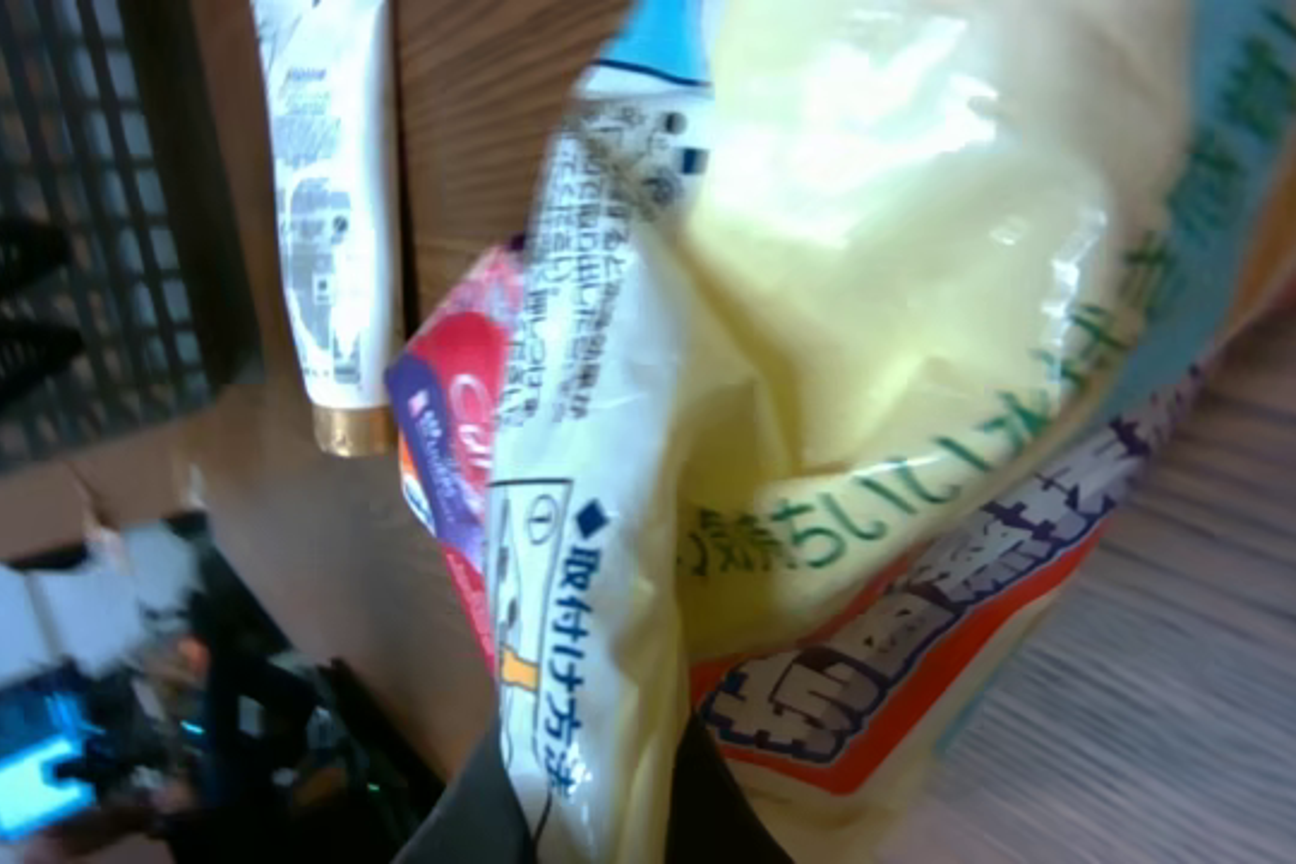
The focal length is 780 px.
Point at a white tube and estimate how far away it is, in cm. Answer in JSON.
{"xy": [325, 37], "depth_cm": 30.5}
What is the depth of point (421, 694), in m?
0.484
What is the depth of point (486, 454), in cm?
22.6
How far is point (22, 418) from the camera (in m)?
0.489
